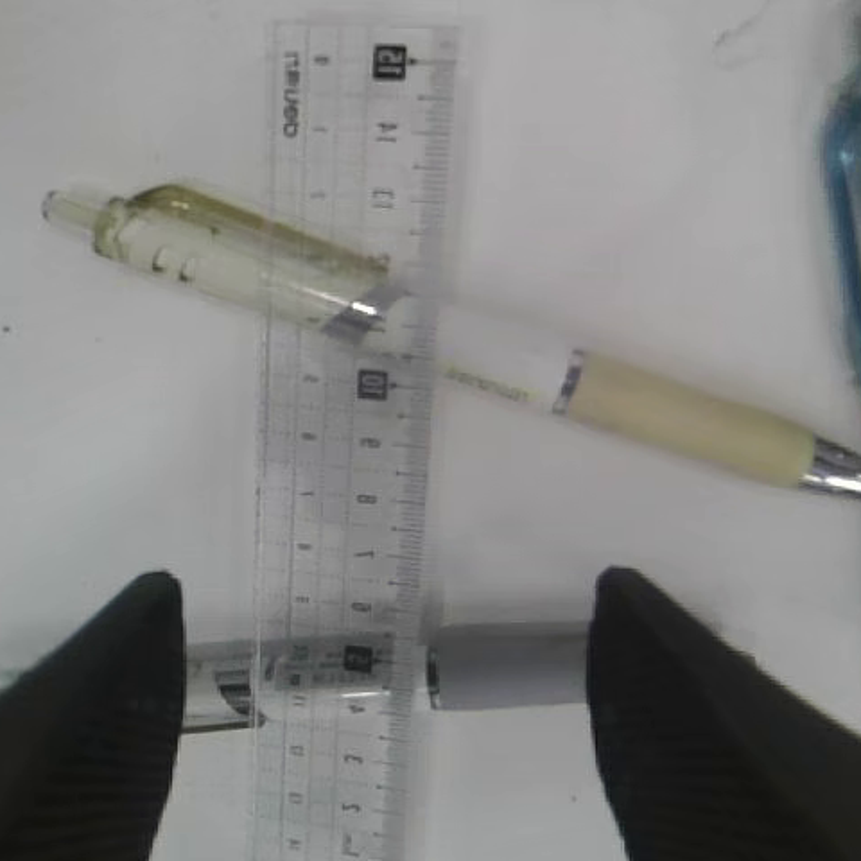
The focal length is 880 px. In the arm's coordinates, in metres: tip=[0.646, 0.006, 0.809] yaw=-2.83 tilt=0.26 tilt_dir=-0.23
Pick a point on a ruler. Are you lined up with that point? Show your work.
Ruler: pixel (361, 94)
Spot straight below the gripper: (433, 523)
Gap right in the image ~ -0.014 m
Gap up in the image ~ 0.074 m
Image right, in the arm's axes = (cos(yaw), sin(yaw)) = (cos(-2.83), sin(-2.83)) = (-0.952, -0.307)
Image up, in the arm's axes = (-sin(yaw), cos(yaw)) = (0.307, -0.952)
Move = gap right * image right + gap up * image up = -0.014 * (-0.952, -0.307) + 0.074 * (0.307, -0.952) = (0.036, -0.066) m
Goal = tip + move = (0.646, 0.006) + (0.036, -0.066) = (0.682, -0.060) m
Length of the move = sqrt(0.036**2 + (-0.066)**2) = 0.075 m
Lined up (within 0.02 m)? 0.075 >= 0.02, so no
